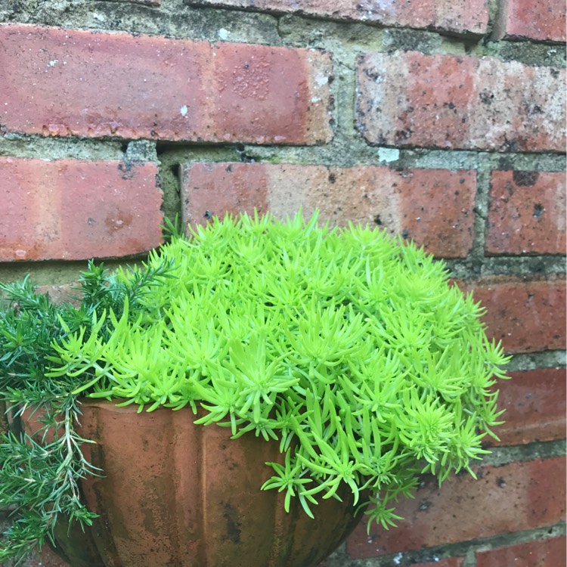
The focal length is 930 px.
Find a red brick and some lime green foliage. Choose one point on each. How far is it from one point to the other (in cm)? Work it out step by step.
Red brick: pixel (342, 199), depth ≈ 70.4 cm
Lime green foliage: pixel (305, 355), depth ≈ 44.7 cm
Gap across the image ≈ 10.5 cm
Depth gap = 70.4 − 44.7 = 25.7 cm
Straight-line distance = √(gap across the image² + depth gap²) = √(10.5² + 25.7²) = 27.8 cm
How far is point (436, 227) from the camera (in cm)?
73.2
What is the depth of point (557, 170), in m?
0.766
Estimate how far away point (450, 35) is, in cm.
72.6
